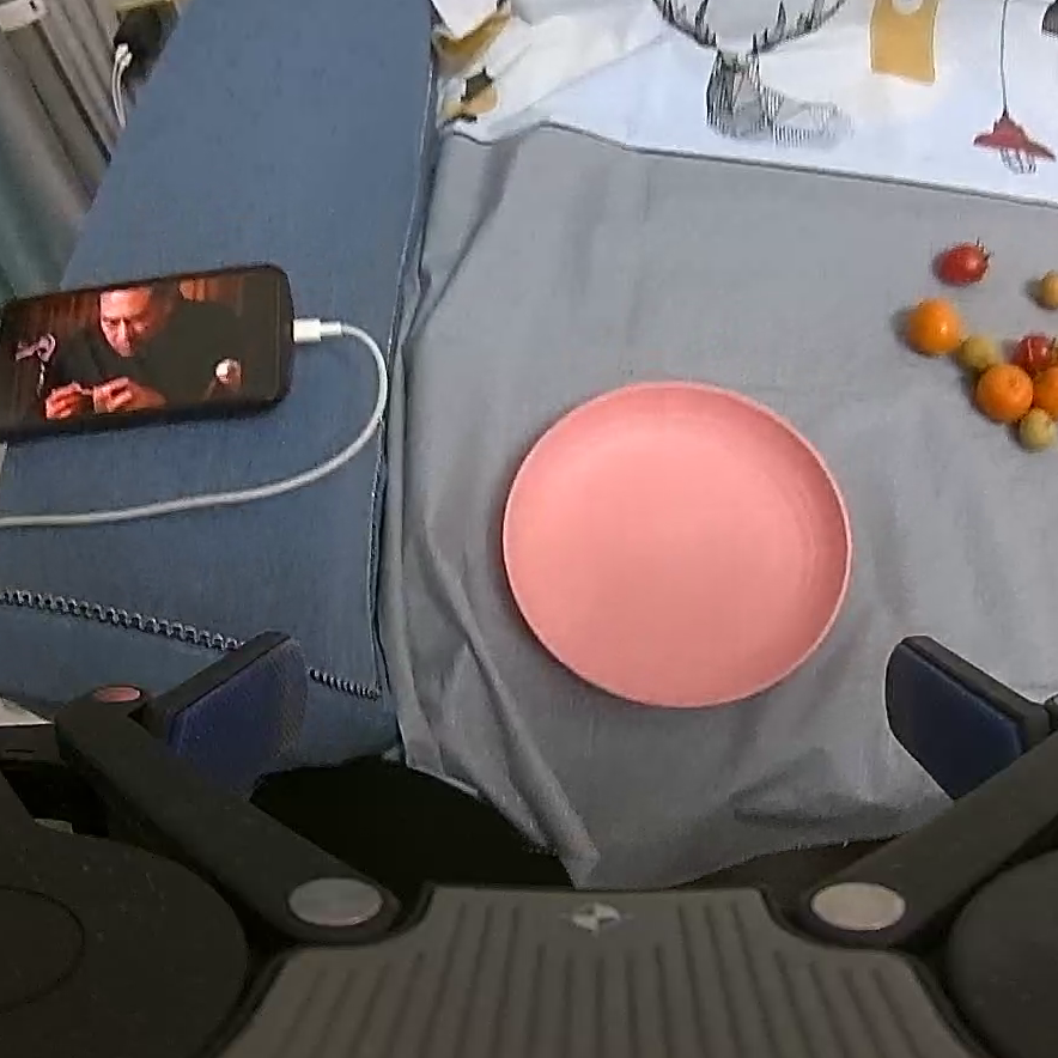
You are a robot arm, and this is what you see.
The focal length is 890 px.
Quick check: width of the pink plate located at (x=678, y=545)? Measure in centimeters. About 20.2 centimeters across.
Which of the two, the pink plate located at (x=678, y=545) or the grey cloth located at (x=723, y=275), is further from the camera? The grey cloth is more distant.
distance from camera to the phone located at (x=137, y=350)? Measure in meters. Estimated at 0.373 meters.
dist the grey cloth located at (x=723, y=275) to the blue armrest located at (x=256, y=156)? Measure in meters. Just about 0.325 meters.
